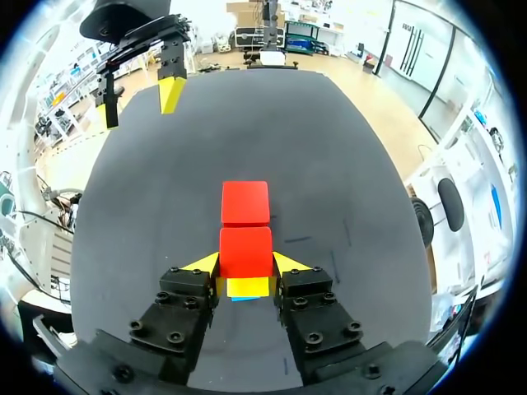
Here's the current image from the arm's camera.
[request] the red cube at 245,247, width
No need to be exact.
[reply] 1 inch.
